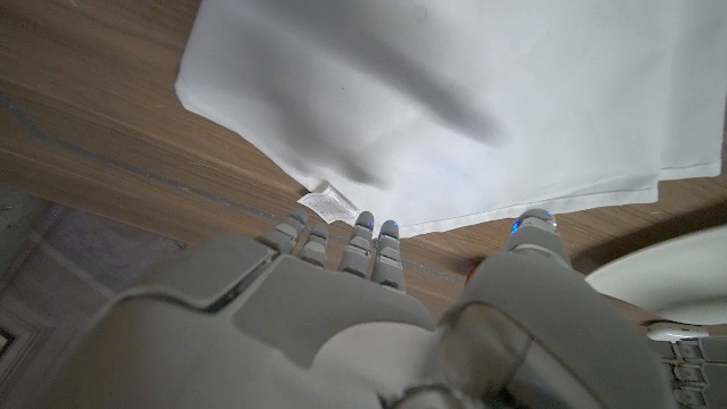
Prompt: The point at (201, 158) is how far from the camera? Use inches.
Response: Along the camera's viewing axis, the point at (201, 158) is 10.5 in out.

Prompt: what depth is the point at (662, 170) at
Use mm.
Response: Relative to the camera, the point at (662, 170) sits at a depth of 166 mm.

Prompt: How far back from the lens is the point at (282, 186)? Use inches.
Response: Seen from the camera, the point at (282, 186) lies at a depth of 11.2 in.

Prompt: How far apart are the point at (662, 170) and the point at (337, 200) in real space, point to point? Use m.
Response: Measured in 3D, the distance from the point at (662, 170) to the point at (337, 200) is 0.243 m.

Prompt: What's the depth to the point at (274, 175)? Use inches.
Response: From the lens, the point at (274, 175) is about 10.6 in away.

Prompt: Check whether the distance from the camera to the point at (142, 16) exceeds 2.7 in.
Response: Yes

